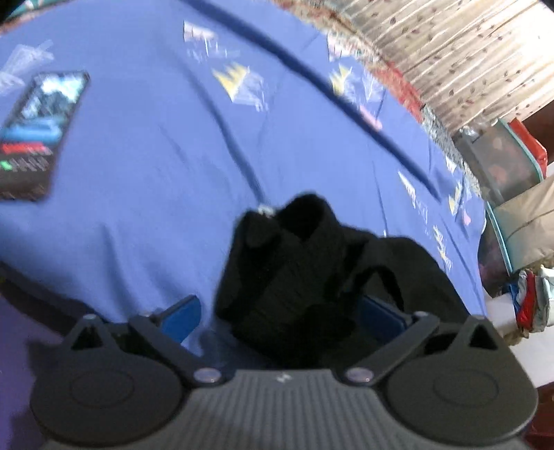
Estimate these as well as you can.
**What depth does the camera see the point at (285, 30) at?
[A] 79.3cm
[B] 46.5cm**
[B]

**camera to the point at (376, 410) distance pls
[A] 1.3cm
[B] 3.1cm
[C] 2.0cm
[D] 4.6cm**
[D]

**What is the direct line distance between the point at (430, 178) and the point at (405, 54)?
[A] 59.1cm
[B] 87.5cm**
[B]

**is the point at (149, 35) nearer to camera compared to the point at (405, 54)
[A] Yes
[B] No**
[A]

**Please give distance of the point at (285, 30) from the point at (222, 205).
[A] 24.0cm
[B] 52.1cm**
[B]

